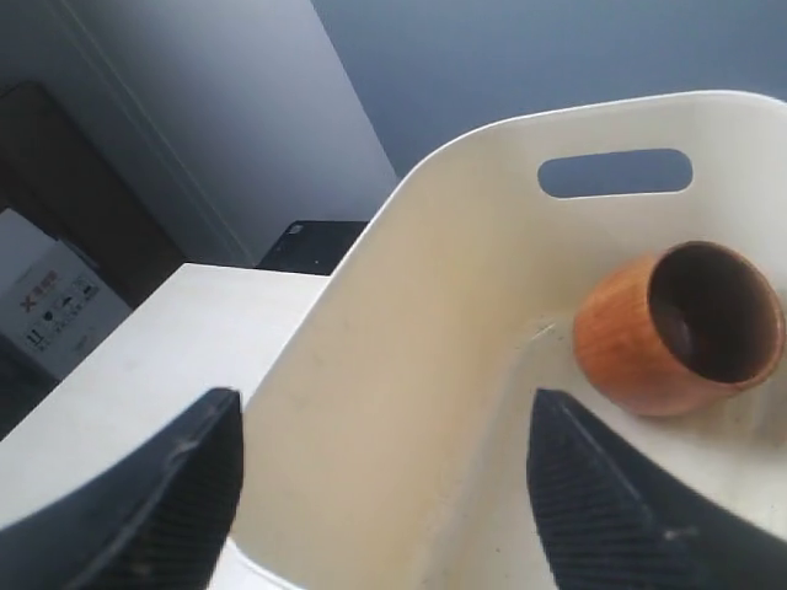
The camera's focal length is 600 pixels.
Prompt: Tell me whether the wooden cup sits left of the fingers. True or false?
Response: False

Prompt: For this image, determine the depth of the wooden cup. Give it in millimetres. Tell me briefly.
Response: I'd say 318 millimetres.

